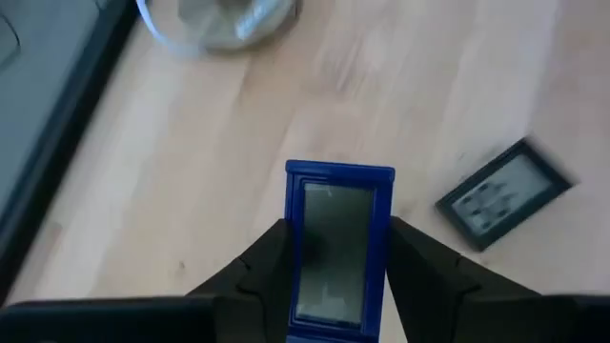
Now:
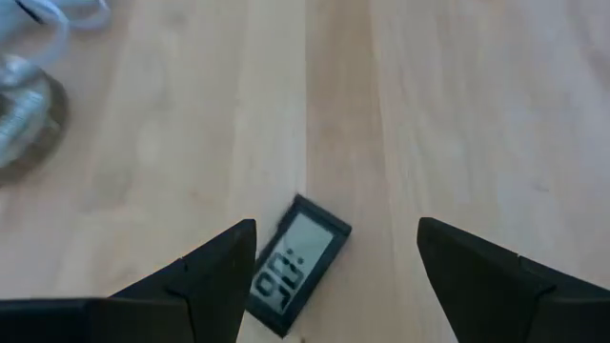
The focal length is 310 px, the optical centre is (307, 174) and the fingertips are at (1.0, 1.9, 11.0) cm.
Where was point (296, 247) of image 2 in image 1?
[509, 183]
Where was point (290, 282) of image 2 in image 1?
[495, 211]
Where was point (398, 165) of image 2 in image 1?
out of view
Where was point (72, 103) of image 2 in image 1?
out of view
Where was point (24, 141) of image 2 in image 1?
[276, 20]
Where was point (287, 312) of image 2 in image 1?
[486, 234]
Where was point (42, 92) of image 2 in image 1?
out of view
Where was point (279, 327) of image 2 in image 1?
[473, 244]
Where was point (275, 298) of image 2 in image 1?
[476, 219]
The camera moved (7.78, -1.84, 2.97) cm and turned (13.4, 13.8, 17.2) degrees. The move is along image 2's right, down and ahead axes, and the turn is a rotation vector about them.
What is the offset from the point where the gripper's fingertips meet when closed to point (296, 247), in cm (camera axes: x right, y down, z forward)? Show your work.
In image 1: (509, 183)
Lens distortion: small
With the camera's turn undone = (509, 183) rotated by (-13.4, -13.8, -17.2) degrees = (423, 207)
Shift in x = 423 − 296 = 127 px
Pixels from centre = 423 − 307 = 116 px
Depth = (focal length × move right − pixels from centre × move ahead) / shift = (310 × 7.78 − 116 × 2.97) / 127 = (2411.8 − 344.52) / 127 = 2067.28 / 127 = 16.3 cm
Right of the camera = (x − centre x) × depth / focal length = (296 − 307) × 16.3 / 310 = -0.6 cm
Down from the camera = (y − centre y) × depth / focal length = (247 − 174) × 16.3 / 310 = 3.8 cm
Offset = (right, down, depth) − fingertips = (-0.6, 3.8, 16.3) − (1.0, 1.9, 11.0) = (-1.6, 1.9, 5.3) cm
Is that point where the fingertips would close? no
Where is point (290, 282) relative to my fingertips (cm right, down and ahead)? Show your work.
In image 1: (495, 211)
Lens distortion: small
With the camera's turn undone = (495, 211) rotated by (-13.4, -13.8, -17.2) degrees = (422, 235)
Shift in x = 422 − 290 = 132 px
Pixels from centre = 422 − 307 = 115 px
Depth = (focal length × move right − pixels from centre × move ahead) / shift = (310 × 7.78 − 115 × 2.97) / 132 = (2411.8 − 341.55) / 132 = 2070.25 / 132 = 15.7 cm
Right of the camera = (x − centre x) × depth / focal length = (290 − 307) × 15.7 / 310 = -0.9 cm
Down from the camera = (y − centre y) × depth / focal length = (282 − 174) × 15.7 / 310 = 5.5 cm
Offset = (right, down, depth) − fingertips = (-0.9, 5.5, 15.7) − (1.0, 1.9, 11.0) = (-1.9, 3.6, 4.7) cm
Is that point where the fingertips would close? no
